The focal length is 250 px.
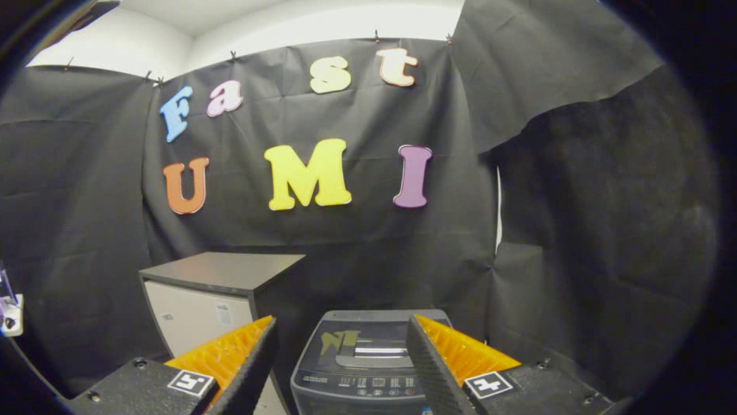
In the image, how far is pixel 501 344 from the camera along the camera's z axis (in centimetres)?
74.3

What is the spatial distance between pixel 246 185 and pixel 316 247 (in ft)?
1.484

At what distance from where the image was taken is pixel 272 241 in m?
1.066

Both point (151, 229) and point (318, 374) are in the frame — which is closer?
point (318, 374)

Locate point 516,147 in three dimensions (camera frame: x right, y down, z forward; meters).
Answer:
(0.542, -0.258, 0.786)

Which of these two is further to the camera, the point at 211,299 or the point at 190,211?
the point at 190,211

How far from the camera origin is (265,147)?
102.8 centimetres

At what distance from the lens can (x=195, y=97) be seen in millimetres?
1031

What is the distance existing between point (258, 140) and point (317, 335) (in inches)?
36.94

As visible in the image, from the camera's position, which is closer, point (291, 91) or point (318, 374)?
point (318, 374)

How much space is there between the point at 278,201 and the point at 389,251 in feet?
1.770

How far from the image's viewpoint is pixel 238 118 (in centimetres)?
102.8

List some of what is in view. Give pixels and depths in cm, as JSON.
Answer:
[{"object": "light cabinet", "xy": [209, 314], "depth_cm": 41.9}]

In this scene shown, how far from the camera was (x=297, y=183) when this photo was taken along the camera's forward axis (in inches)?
40.66

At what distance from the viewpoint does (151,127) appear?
99.6 cm

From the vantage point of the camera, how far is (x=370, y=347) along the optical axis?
56.2 cm

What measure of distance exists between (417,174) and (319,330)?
774 mm

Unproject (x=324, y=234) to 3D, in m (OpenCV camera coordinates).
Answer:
(-0.186, 0.131, 1.058)
